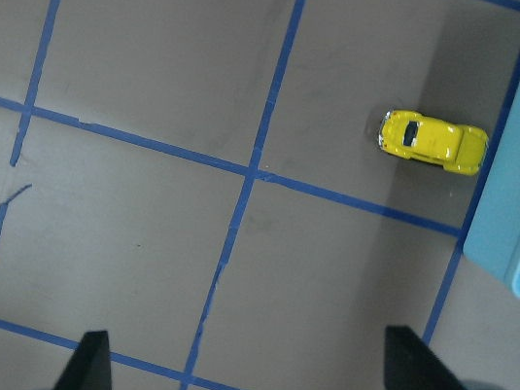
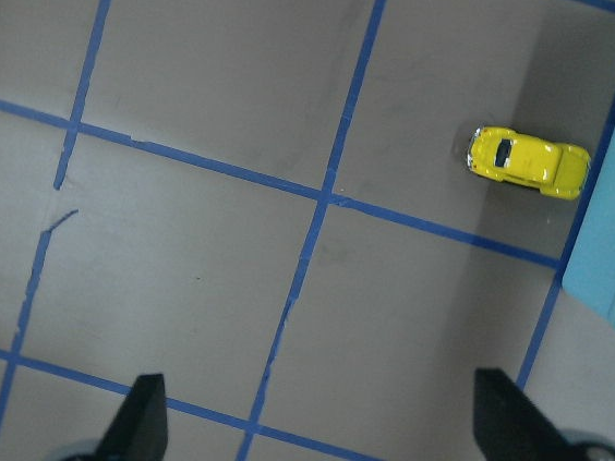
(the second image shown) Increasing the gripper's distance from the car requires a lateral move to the left.
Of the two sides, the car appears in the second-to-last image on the right.
